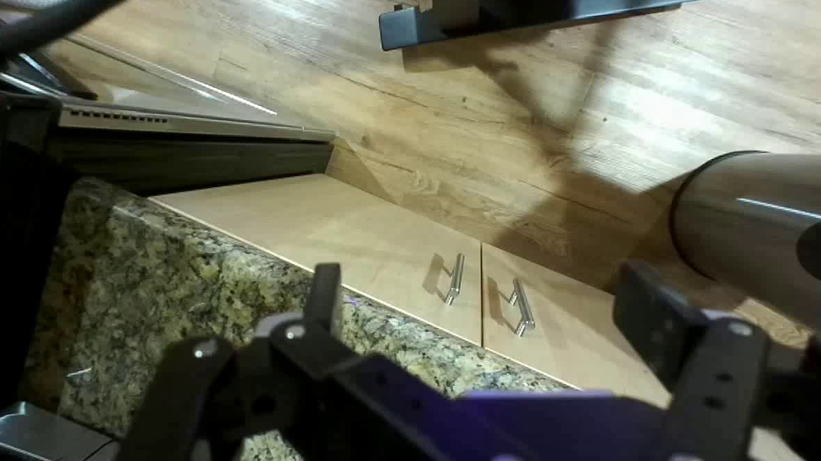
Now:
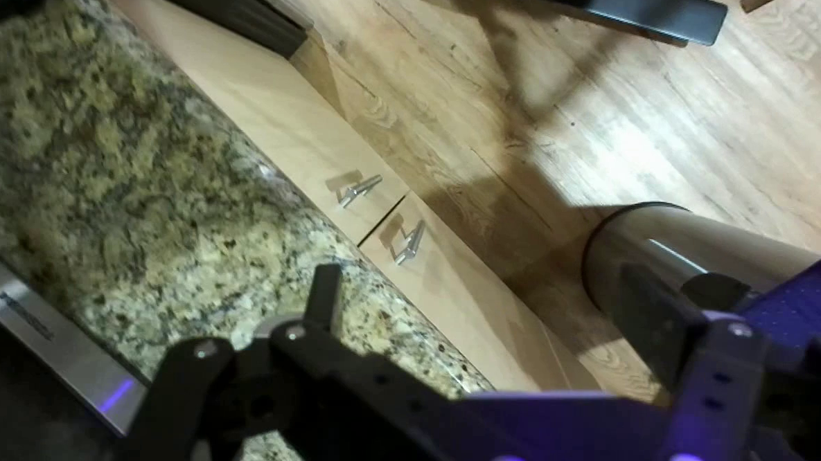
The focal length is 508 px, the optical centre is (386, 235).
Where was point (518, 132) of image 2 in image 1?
[556, 148]
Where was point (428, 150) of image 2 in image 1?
[479, 198]
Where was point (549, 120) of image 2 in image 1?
[580, 125]
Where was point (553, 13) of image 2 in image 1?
[542, 32]
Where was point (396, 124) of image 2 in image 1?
[442, 187]
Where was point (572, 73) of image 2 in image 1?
[583, 75]
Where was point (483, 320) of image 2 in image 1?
[615, 348]
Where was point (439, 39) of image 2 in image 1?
[449, 98]
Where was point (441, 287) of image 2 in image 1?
[564, 336]
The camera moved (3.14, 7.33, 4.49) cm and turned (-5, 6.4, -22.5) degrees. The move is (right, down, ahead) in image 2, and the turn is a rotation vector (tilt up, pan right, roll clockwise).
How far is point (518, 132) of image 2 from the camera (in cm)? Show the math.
Match in image 1: (556, 148)
Lens distortion: small
With the camera's turn undone = (556, 148) rotated by (5, -6.4, 22.5) degrees = (526, 166)
Parallax in y = 166 - 132 = 34 px
Pixels from centre = 166 - 235 = -69 px
Depth = (focal length * move down - pixels from centre * move ahead) / parallax = (508 * 7.33 - (-69) * 4.49) / 34 = (3723.64 - (-309.81)) / 34 = 4033.45 / 34 = 118.6 cm
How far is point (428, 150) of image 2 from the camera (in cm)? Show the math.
Match in image 1: (479, 198)
Lens distortion: small
With the camera's turn undone = (479, 198) rotated by (5, -6.4, 22.5) degrees = (439, 182)
Parallax in y = 182 - 150 = 32 px
Pixels from centre = 182 - 235 = -53 px
Depth = (focal length * move down - pixels from centre * move ahead) / parallax = (508 * 7.33 - (-53) * 4.49) / 32 = (3723.64 - (-237.97)) / 32 = 3961.61 / 32 = 123.8 cm
